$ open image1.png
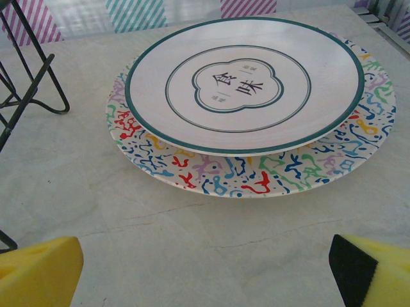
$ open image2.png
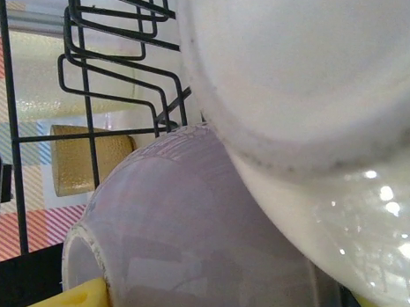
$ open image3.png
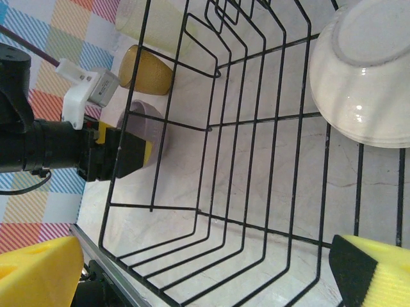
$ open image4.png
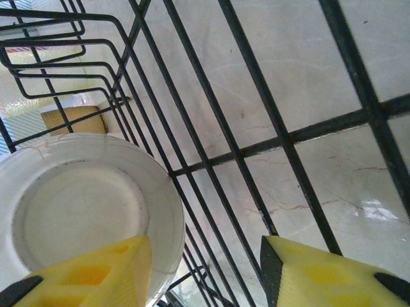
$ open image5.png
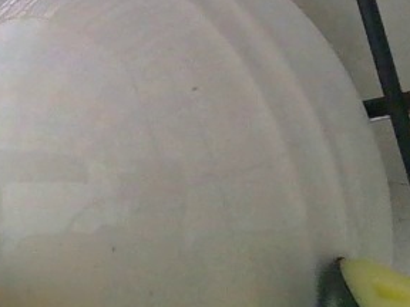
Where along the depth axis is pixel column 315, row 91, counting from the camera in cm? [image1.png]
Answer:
21.3
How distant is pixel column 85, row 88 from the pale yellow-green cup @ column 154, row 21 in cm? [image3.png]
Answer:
16.5
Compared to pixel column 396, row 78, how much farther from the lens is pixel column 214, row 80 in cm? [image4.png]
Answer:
6.5
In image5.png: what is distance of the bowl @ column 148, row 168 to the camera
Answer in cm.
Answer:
8.8
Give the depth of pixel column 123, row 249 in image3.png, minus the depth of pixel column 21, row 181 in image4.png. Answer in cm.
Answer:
37.3
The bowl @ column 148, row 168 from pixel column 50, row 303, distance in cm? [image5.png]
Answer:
2.6
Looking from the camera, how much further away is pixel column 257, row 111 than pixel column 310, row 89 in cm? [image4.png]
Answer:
2.5
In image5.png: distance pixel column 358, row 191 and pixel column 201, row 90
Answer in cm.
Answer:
3.5
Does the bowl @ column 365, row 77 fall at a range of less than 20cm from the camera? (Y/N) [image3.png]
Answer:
Y
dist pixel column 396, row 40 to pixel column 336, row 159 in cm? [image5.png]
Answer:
4.0
